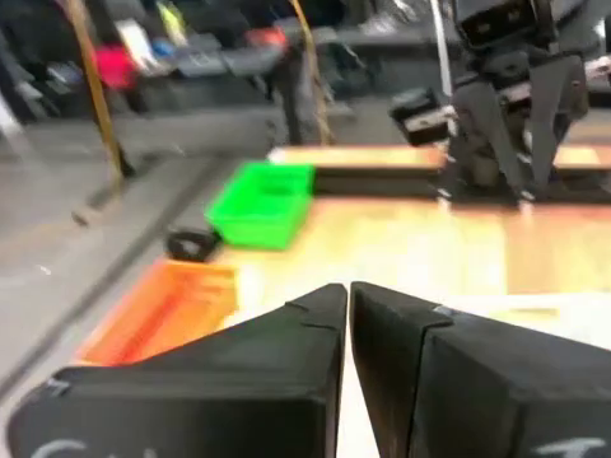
Which of these is closer to the viewer: pixel x=150, y=74 or pixel x=183, y=177? Tell me briefly. Answer: From the camera's viewpoint, the closer of pixel x=150, y=74 and pixel x=183, y=177 is pixel x=150, y=74.
Can you see whether pixel x=78, y=247 or pixel x=494, y=55 is farther from the camera? Tell me briefly. Answer: Checking pixel x=78, y=247 against pixel x=494, y=55, the farther from the camera turns out to be pixel x=78, y=247.
From this vantage point, how far off is pixel x=84, y=244? Tell me briefly. Answer: Pixel x=84, y=244 sits 2.42 m from the camera.
